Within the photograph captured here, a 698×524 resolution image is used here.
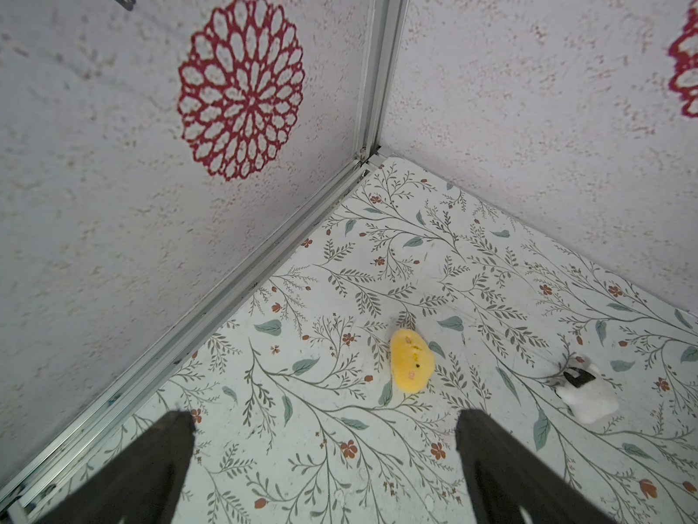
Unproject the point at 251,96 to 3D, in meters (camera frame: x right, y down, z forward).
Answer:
(-0.106, -0.167, 0.308)

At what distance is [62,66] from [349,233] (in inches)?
12.67

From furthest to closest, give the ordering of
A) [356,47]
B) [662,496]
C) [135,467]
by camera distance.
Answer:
1. [356,47]
2. [662,496]
3. [135,467]

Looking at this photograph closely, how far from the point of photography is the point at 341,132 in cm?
50.0

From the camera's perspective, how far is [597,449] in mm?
315

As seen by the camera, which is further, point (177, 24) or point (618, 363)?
point (618, 363)

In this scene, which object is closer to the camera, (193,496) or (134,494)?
(134,494)

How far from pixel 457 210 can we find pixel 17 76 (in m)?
0.477

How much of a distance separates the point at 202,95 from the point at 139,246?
6.01 inches

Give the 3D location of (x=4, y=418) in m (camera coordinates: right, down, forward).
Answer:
(-0.324, 0.138, 0.256)

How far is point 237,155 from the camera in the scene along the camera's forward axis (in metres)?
0.334

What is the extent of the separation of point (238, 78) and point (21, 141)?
179 millimetres

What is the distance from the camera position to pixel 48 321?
24.7cm

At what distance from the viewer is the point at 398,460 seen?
293 mm

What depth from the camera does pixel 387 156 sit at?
0.544 meters

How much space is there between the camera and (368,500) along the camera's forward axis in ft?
0.903

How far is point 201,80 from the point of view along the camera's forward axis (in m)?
0.254

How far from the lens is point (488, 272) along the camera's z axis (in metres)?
0.414

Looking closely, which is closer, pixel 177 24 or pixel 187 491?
pixel 177 24

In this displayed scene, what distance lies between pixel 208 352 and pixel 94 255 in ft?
0.474

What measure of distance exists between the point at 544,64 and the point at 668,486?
435mm

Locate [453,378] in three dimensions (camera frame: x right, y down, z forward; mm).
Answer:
(116, 123, 337)

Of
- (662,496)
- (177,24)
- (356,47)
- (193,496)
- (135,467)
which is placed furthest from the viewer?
(356,47)
